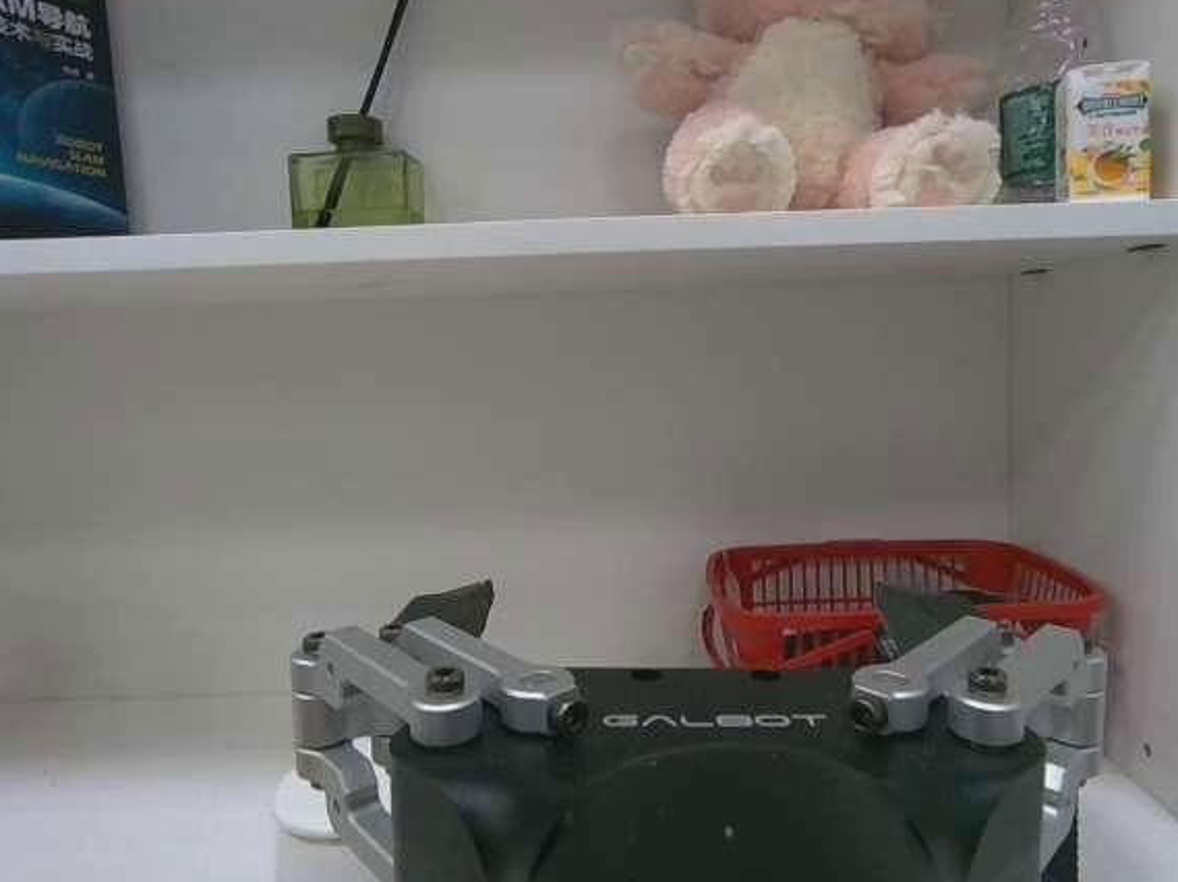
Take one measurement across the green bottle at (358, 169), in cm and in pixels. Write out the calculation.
Real size ~ 9.6 cm
Edges: (291, 172), (421, 167)
Size in pixels = sqrt((421 - 291)**2 + (172 - 167)**2) = 130 px
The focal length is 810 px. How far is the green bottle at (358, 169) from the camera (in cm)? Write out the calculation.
Depth = focal length * real size / size in pixels = 810 * 9.6 / 130 = 59.8 cm
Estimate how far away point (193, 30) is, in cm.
63.6
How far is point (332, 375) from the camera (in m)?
0.658
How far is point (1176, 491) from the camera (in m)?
0.452
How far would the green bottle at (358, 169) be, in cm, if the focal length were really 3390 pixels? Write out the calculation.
Depth = focal length * real size / size in pixels = 3390 * 9.6 / 130 = 250.3 cm
